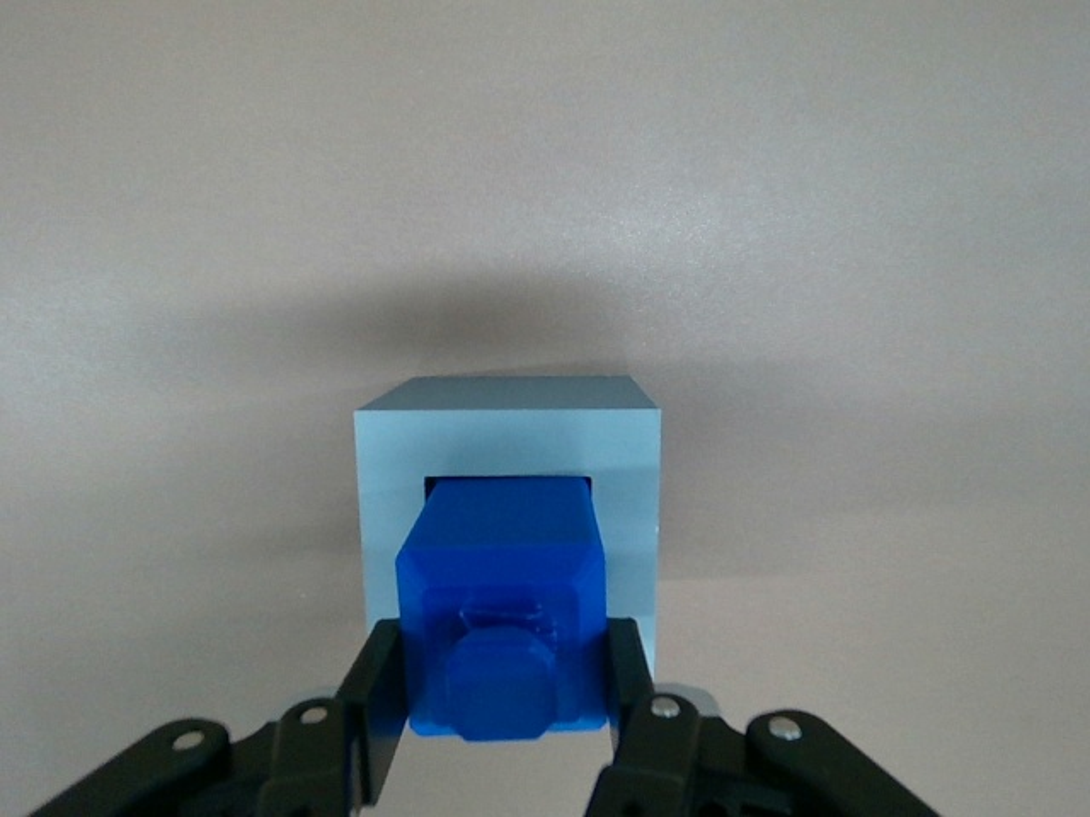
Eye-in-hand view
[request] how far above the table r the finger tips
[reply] 126mm
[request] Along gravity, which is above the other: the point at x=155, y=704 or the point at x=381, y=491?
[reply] The point at x=381, y=491
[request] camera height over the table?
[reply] 269mm
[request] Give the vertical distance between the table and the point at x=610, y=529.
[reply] 78mm
